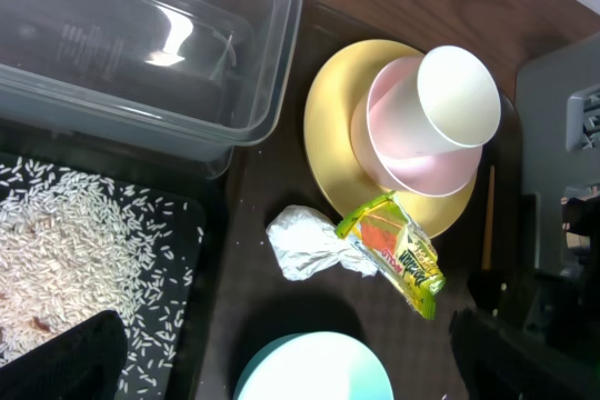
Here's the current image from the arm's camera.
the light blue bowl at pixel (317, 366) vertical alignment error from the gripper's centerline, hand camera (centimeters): down 16.2
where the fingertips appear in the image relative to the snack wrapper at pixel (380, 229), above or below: below
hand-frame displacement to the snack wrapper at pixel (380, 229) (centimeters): right 7.3, down 7.1 and forward 17.1
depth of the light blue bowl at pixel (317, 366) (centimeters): 27.4
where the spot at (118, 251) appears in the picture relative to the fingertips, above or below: above
